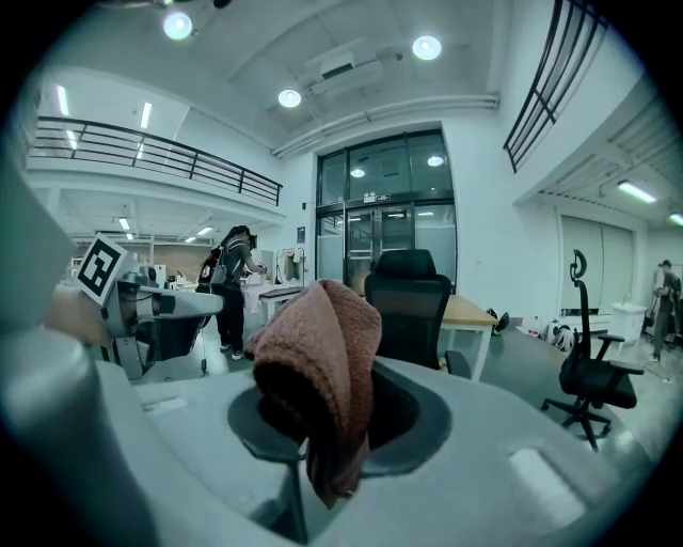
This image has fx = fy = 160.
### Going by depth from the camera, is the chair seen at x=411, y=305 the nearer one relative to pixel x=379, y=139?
Yes.

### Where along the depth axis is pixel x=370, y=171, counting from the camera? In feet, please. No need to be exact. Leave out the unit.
11

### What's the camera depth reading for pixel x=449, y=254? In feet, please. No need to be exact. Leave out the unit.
9

